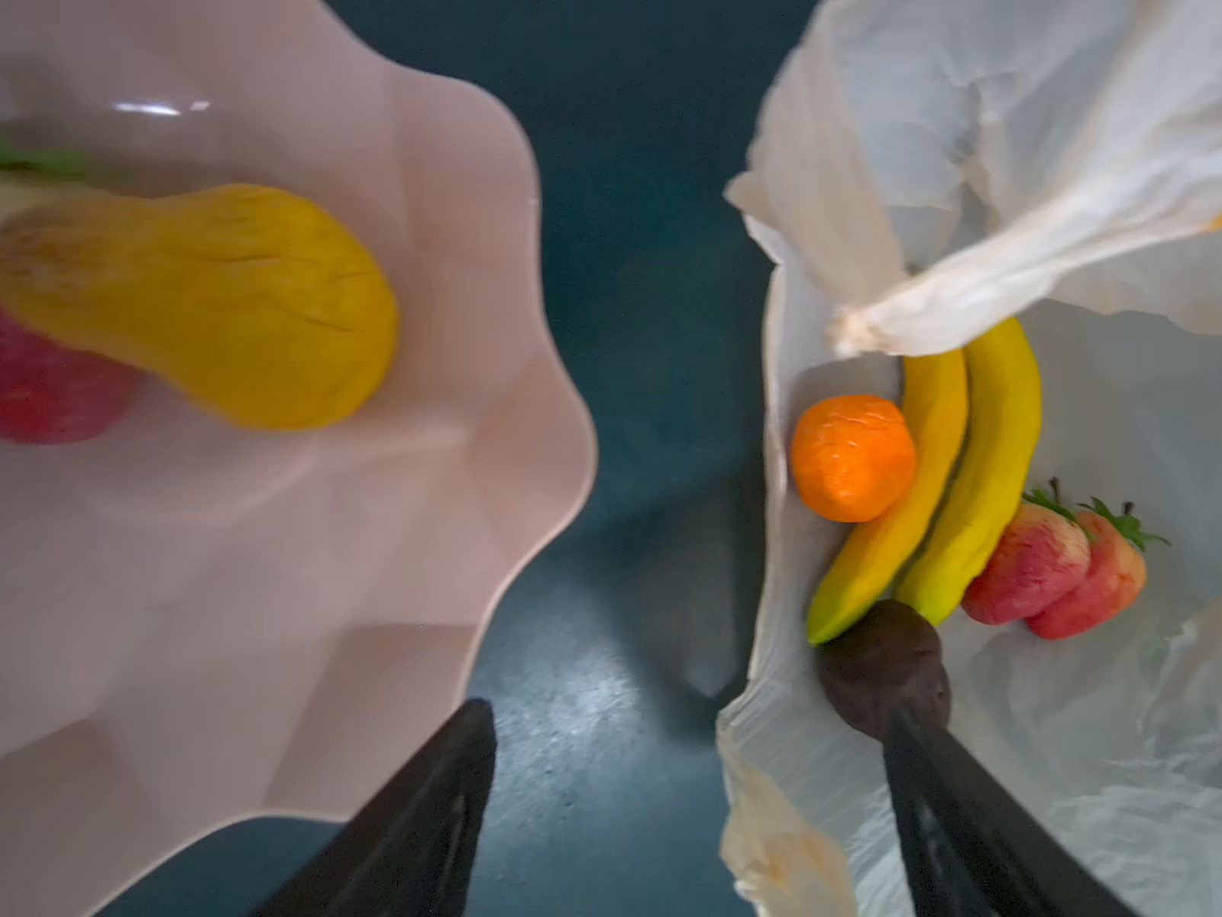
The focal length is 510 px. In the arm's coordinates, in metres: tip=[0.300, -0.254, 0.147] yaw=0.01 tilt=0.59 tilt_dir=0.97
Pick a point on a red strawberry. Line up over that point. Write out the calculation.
Red strawberry: pixel (1105, 594)
Where the gripper would land: (568, 576)
Error right in the image ≈ 0.296 m
Error up in the image ≈ -0.026 m
Image right, in the arm's axes = (cos(yaw), sin(yaw)) = (cos(0.01), sin(0.01)) = (1.000, 0.010)
Image up, in the arm's axes = (-sin(yaw), cos(yaw)) = (-0.010, 1.000)
Move = error right × image right + error up × image up = 0.296 × (1.000, 0.010) + (-0.026) × (-0.010, 1.000) = (0.296, -0.023) m
Goal = tip + move = (0.300, -0.254) + (0.296, -0.023) = (0.596, -0.277) m
Distance to move = √(0.296² + (-0.023)²) = 0.297 m
Lined up to begin with (within 0.02 m)? 0.297 ≥ 0.02, so no
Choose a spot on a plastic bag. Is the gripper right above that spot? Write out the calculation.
Plastic bag: pixel (1105, 727)
Where the gripper would land: (568, 576)
Error right in the image ≈ 0.300 m
Error up in the image ≈ -0.099 m
Image right, in the arm's axes = (cos(yaw), sin(yaw)) = (cos(0.01), sin(0.01)) = (1.000, 0.010)
Image up, in the arm's axes = (-sin(yaw), cos(yaw)) = (-0.010, 1.000)
Move = error right × image right + error up × image up = 0.300 × (1.000, 0.010) + (-0.099) × (-0.010, 1.000) = (0.301, -0.096) m
Goal = tip + move = (0.300, -0.254) + (0.301, -0.096) = (0.601, -0.350) m
Distance to move = √(0.301² + (-0.096)²) = 0.316 m
Lined up (within 0.02 m)? 0.316 ≥ 0.02, so no
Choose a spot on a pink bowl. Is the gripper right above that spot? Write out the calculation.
Pink bowl: pixel (234, 594)
Where the gripper would land: (568, 576)
Error right in the image ≈ -0.111 m
Error up in the image ≈ 0.006 m, after correcting for the viewing angle (in raw pixels, the point is below the landing spot)
Image right, in the arm's axes = (cos(yaw), sin(yaw)) = (cos(0.01), sin(0.01)) = (1.000, 0.010)
Image up, in the arm's axes = (-sin(yaw), cos(yaw)) = (-0.010, 1.000)
Move = error right × image right + error up × image up = -0.111 × (1.000, 0.010) + 0.006 × (-0.010, 1.000) = (-0.111, 0.005) m
Goal = tip + move = (0.300, -0.254) + (-0.111, 0.005) = (0.189, -0.249) m
Distance to move = √((-0.111)² + 0.005²) = 0.111 m
Lined up (within 0.02 m)? 0.111 ≥ 0.02, so no
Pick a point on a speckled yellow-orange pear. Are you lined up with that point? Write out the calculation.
Speckled yellow-orange pear: pixel (219, 288)
Where the gripper would land: (568, 576)
Error right in the image ≈ -0.095 m
Error up in the image ≈ 0.088 m
Image right, in the arm's axes = (cos(yaw), sin(yaw)) = (cos(0.01), sin(0.01)) = (1.000, 0.010)
Image up, in the arm's axes = (-sin(yaw), cos(yaw)) = (-0.010, 1.000)
Move = error right × image right + error up × image up = -0.095 × (1.000, 0.010) + 0.088 × (-0.010, 1.000) = (-0.096, 0.087) m
Goal = tip + move = (0.300, -0.254) + (-0.096, 0.087) = (0.204, -0.167) m
Distance to move = √((-0.096)² + 0.087²) = 0.130 m
Lined up (within 0.02 m)? 0.130 ≥ 0.02, so no
